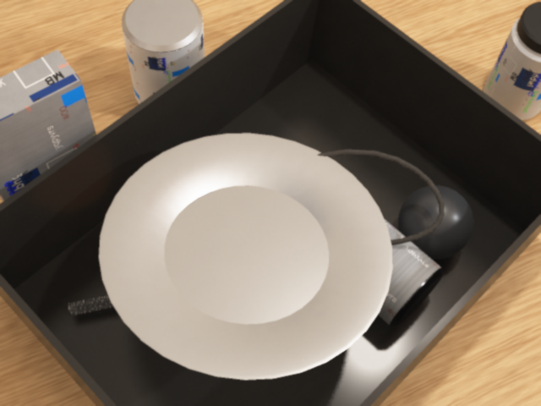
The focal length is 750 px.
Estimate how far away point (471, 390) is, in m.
0.638
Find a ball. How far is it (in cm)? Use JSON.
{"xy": [428, 212], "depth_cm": 64.4}
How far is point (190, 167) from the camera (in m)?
0.627
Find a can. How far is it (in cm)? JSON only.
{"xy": [161, 41], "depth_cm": 66.4}
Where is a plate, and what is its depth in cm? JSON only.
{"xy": [245, 256], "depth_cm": 58.6}
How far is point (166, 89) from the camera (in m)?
0.627
